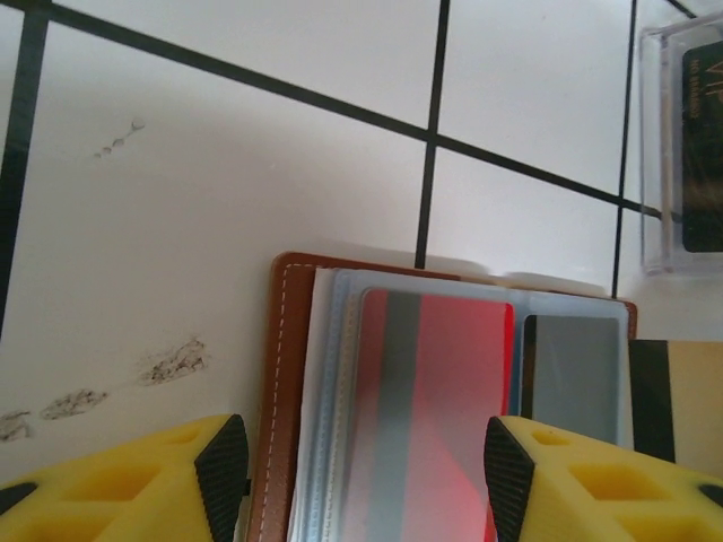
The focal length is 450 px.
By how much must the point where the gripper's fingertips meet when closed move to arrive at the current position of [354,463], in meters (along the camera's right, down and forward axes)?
(-0.003, 0.013, 0.017)

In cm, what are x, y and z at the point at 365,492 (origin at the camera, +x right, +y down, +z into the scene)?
(0.2, 5.5, 11.2)

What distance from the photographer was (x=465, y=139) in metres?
0.14

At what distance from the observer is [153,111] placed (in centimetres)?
9.9

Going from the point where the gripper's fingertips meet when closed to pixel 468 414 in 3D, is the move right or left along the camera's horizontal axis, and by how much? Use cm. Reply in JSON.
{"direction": "right", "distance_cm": 3.0}

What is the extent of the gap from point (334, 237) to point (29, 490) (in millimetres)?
81

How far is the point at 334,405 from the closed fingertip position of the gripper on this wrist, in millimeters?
17

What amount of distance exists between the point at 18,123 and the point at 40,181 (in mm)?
12

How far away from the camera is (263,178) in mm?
111

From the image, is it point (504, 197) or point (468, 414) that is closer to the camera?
point (468, 414)

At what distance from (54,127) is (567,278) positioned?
164mm

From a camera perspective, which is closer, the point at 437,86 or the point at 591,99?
the point at 437,86

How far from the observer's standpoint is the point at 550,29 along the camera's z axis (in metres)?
0.16

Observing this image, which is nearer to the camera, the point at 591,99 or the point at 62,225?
the point at 62,225

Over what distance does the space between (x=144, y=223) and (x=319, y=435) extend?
0.06 m

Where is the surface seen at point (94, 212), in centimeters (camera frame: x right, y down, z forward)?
(-5.6, -1.3, 9.3)

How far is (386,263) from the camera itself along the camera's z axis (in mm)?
129

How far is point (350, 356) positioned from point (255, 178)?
1.96 inches

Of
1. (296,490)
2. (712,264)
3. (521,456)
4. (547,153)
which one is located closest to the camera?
(521,456)

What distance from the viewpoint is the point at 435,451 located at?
12.2cm

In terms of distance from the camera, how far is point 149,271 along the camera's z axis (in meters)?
0.10

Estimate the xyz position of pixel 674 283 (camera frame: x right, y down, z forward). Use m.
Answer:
(0.147, 0.005, 0.206)

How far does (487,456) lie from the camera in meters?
0.09

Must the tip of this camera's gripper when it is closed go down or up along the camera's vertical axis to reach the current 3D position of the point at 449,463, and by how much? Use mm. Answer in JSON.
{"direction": "down", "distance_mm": 19}

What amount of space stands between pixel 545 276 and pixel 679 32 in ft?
0.47

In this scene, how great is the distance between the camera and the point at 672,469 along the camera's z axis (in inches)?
2.67

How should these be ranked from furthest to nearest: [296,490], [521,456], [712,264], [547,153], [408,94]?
[712,264], [547,153], [408,94], [296,490], [521,456]
